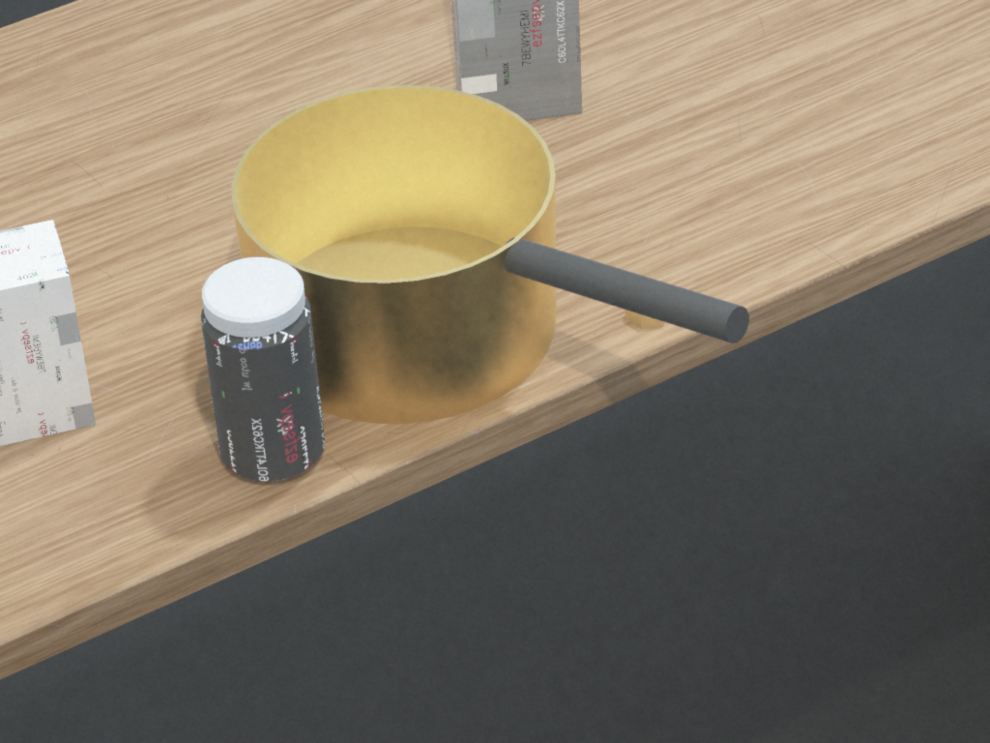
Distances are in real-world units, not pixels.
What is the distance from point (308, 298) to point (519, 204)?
0.643ft

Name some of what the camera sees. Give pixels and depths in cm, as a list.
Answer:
- pot (424, 217): 198.2 cm

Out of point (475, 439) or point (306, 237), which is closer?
point (475, 439)

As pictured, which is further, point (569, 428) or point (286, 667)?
point (569, 428)

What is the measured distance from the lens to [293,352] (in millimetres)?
1750

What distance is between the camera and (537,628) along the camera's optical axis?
3027 mm

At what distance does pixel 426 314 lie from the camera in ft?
5.873

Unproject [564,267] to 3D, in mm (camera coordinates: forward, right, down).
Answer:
(1765, 41, -61)

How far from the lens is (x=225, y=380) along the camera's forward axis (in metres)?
1.761

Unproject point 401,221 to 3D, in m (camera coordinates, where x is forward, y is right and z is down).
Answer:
(1.985, -0.062, -0.100)

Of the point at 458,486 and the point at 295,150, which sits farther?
the point at 458,486

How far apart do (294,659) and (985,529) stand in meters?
0.728

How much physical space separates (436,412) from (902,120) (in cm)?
43.1

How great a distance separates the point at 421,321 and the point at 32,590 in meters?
0.279

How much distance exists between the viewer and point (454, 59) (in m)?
2.074

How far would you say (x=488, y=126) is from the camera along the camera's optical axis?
1.913m

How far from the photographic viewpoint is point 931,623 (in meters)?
3.008

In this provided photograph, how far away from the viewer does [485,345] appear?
5.992 feet
